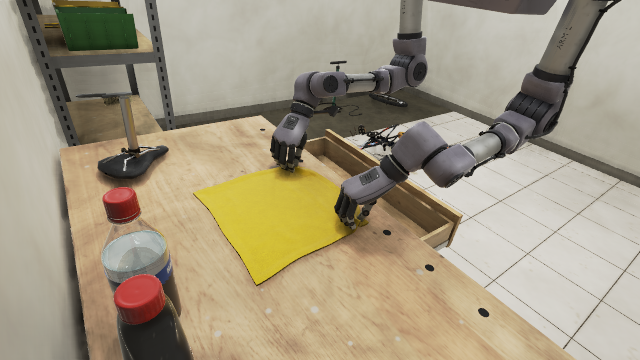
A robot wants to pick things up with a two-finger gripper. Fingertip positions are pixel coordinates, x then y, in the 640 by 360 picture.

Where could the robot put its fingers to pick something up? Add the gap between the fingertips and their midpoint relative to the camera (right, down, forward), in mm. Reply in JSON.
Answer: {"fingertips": [[96, 223], [150, 209]], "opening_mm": 57, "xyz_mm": [-232, 43, 390]}

